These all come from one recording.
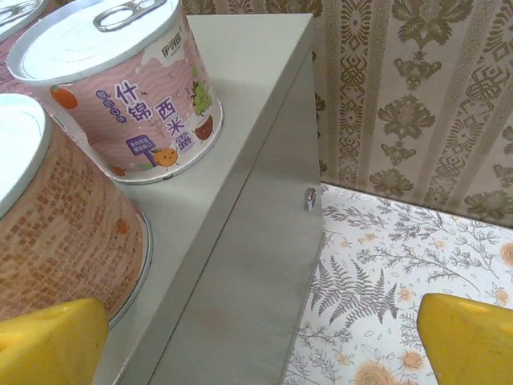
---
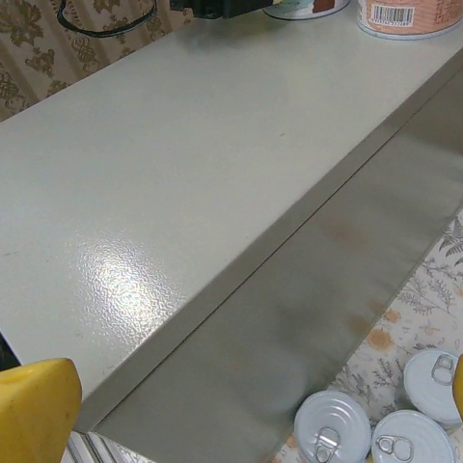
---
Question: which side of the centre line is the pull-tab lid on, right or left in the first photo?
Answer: left

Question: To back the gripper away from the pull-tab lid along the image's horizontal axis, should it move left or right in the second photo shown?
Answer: left

